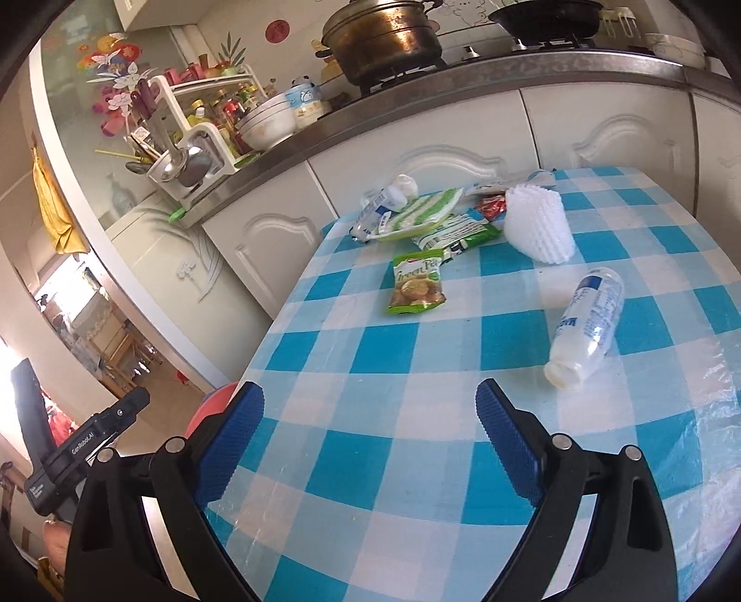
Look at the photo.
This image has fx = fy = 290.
Q: The cloth at pixel [369, 487] is the goal: which vertical direction on screen gets the packet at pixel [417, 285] there?
A: down
Q: Is the packet closer to the camera or farther from it than the cloth at pixel [369, 487]?
A: farther
Q: In this gripper camera view, is the packet too wide to fit between fingers that open to 2 cm? Return a boolean.
A: true
